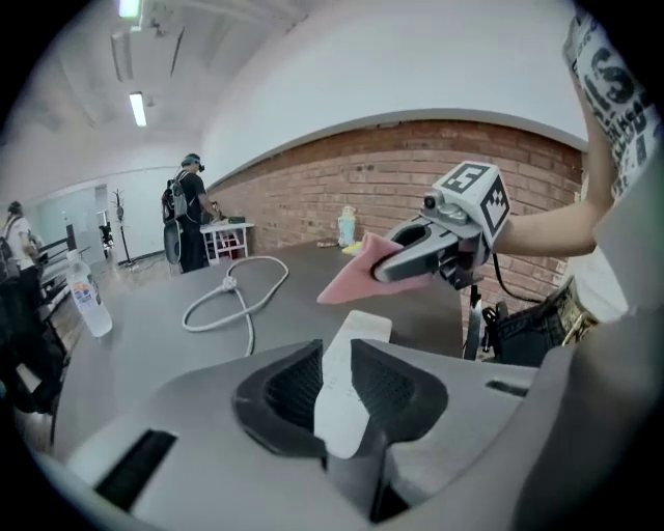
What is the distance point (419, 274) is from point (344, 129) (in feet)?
3.08

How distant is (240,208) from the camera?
78.98 inches

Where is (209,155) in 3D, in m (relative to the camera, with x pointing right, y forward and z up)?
(-2.508, 2.355, 2.239)

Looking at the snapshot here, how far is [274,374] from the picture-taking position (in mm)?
61

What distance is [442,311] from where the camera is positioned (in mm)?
341

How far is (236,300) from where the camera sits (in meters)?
0.37

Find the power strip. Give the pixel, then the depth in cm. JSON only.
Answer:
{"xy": [346, 399], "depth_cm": 15.0}

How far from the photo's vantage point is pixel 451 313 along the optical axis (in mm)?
331

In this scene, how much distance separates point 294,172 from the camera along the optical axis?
1.16 m

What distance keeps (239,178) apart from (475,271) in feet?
8.28

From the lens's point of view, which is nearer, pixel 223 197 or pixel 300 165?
pixel 300 165

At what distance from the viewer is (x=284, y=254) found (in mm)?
730

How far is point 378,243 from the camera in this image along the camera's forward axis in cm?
16.8

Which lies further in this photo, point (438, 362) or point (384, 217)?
point (384, 217)

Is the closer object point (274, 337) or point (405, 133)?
point (274, 337)

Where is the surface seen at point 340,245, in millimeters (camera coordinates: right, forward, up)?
(58, 882, 102)

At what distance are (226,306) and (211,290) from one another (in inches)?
4.40

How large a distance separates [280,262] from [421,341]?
54.2 centimetres
